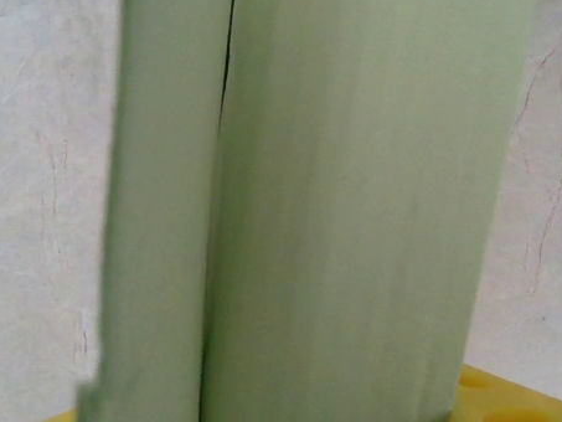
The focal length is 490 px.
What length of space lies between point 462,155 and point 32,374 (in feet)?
0.637

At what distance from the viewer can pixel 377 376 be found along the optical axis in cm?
6.1

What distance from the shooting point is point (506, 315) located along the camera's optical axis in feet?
0.519

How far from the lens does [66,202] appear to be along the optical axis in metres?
0.189

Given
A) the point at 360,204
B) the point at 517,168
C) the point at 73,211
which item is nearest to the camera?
the point at 360,204

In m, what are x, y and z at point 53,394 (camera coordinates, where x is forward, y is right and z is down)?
(0.194, -0.088, 0.071)

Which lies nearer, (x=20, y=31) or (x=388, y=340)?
(x=388, y=340)

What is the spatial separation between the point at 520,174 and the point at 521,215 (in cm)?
1.3

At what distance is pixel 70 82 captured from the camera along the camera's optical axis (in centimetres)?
18.6

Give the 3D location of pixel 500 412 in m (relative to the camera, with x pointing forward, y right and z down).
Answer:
(0.068, 0.031, 0.029)

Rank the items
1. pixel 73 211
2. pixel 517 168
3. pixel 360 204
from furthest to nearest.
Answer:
1. pixel 73 211
2. pixel 517 168
3. pixel 360 204

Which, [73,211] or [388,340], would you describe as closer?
[388,340]

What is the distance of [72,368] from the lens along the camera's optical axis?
0.629ft

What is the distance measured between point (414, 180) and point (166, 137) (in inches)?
1.15

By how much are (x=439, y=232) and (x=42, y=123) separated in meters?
0.173

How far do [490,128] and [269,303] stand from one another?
35 millimetres

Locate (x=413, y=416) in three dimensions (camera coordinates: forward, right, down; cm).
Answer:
(6.3, 1.7, 2.7)

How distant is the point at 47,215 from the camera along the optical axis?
19.0 cm

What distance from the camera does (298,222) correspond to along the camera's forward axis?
57 mm

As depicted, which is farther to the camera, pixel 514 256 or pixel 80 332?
pixel 80 332

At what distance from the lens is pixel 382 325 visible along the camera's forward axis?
2.37 inches

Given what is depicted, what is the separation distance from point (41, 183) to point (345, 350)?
0.544ft

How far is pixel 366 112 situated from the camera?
5.6 centimetres
